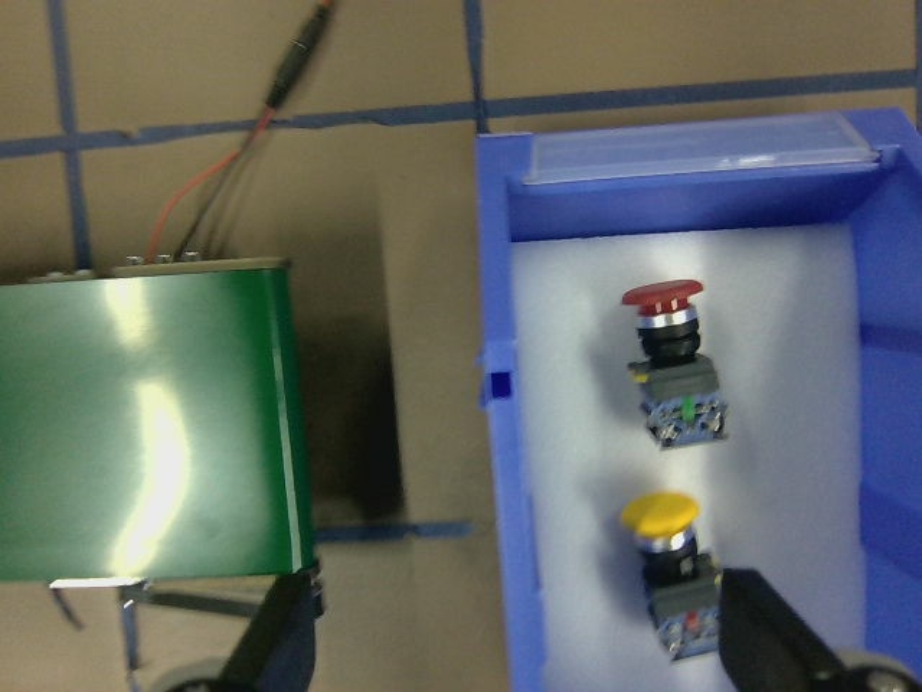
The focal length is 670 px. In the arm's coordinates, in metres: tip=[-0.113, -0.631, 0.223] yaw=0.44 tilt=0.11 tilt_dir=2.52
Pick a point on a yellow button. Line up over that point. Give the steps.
Yellow button: pixel (657, 515)
Where the gripper would land: (509, 496)
Offset right in the image ≈ 0.073 m
Offset up in the image ≈ -0.031 m
Image right, in the arm's axes = (cos(yaw), sin(yaw)) = (cos(0.44), sin(0.44)) = (0.905, 0.426)
Image up, in the arm's axes = (-sin(yaw), cos(yaw)) = (-0.426, 0.905)
Move = offset right × image right + offset up × image up = 0.073 × (0.905, 0.426) + (-0.031) × (-0.426, 0.905) = (0.079, 0.003) m
Target = tip + move = (-0.113, -0.631) + (0.079, 0.003) = (-0.034, -0.628) m
Length of the move = √(0.079² + 0.003²) = 0.079 m
Already lined up (within 0.02 m)? 0.079 ≥ 0.02, so no
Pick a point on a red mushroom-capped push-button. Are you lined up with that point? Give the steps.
Red mushroom-capped push-button: pixel (667, 296)
Where the gripper would land: (509, 496)
Offset right in the image ≈ 0.076 m
Offset up in the image ≈ 0.076 m
Image right, in the arm's axes = (cos(yaw), sin(yaw)) = (cos(0.44), sin(0.44)) = (0.905, 0.426)
Image up, in the arm's axes = (-sin(yaw), cos(yaw)) = (-0.426, 0.905)
Move = offset right × image right + offset up × image up = 0.076 × (0.905, 0.426) + 0.076 × (-0.426, 0.905) = (0.036, 0.101) m
Target = tip + move = (-0.113, -0.631) + (0.036, 0.101) = (-0.077, -0.530) m
Length of the move = √(0.036² + 0.101²) = 0.107 m
Lined up (within 0.02 m)? 0.107 ≥ 0.02, so no
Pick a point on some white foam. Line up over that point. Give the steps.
White foam: pixel (775, 489)
Where the gripper would land: (509, 496)
Offset right in the image ≈ 0.140 m
Offset up in the image ≈ -0.025 m
Image right, in the arm's axes = (cos(yaw), sin(yaw)) = (cos(0.44), sin(0.44)) = (0.905, 0.426)
Image up, in the arm's axes = (-sin(yaw), cos(yaw)) = (-0.426, 0.905)
Move = offset right × image right + offset up × image up = 0.140 × (0.905, 0.426) + (-0.025) × (-0.426, 0.905) = (0.137, 0.037) m
Target = tip + move = (-0.113, -0.631) + (0.137, 0.037) = (0.024, -0.594) m
Length of the move = √(0.137² + 0.037²) = 0.142 m
Already lined up (within 0.02 m)? 0.142 ≥ 0.02, so no
